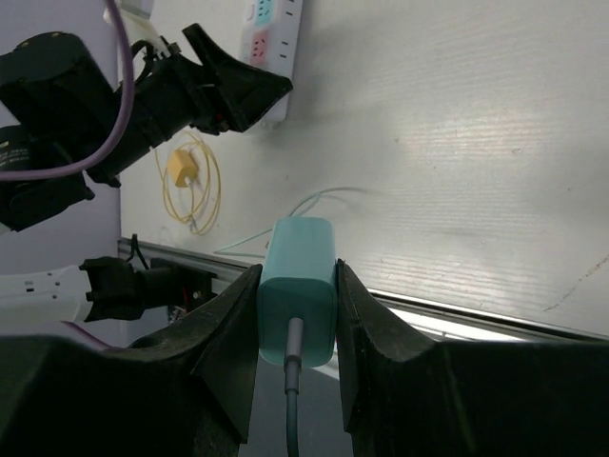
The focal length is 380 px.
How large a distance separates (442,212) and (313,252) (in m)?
0.201

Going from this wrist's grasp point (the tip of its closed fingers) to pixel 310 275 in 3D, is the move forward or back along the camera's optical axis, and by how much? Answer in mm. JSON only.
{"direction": "back", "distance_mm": 28}

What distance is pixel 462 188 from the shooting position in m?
0.290

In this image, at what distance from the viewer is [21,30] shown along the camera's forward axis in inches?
27.46

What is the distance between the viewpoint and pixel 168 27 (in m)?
0.626

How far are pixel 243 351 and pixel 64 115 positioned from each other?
27.2 cm

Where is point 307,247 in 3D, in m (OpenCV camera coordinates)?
(-0.002, 0.007, 0.135)

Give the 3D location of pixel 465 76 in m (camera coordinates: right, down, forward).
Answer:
(0.118, -0.115, 0.285)

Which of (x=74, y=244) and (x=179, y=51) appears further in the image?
(x=74, y=244)

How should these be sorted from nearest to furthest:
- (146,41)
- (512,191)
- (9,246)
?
(512,191), (146,41), (9,246)

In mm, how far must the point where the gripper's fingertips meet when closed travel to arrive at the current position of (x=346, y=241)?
230

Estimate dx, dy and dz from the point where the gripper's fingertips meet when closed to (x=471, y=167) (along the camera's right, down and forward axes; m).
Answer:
(0.127, -0.064, 0.135)

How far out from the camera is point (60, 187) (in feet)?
1.023

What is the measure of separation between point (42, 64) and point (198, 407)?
0.975ft

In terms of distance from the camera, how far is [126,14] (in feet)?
1.005

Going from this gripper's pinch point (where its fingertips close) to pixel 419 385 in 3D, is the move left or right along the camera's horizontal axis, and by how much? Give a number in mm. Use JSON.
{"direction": "right", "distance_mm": 18}

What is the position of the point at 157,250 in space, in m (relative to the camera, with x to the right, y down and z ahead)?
(-0.287, 0.045, 0.690)

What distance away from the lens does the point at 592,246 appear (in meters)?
0.233

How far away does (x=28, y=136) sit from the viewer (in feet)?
0.986

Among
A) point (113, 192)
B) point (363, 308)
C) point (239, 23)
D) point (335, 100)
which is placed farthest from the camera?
point (113, 192)

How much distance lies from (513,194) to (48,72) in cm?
34.1

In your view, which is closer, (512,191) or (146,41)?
(512,191)

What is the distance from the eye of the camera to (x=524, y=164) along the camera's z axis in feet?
0.849

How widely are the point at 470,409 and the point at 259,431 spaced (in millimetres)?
526

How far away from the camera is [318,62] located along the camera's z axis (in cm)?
39.2

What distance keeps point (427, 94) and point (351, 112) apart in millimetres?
80
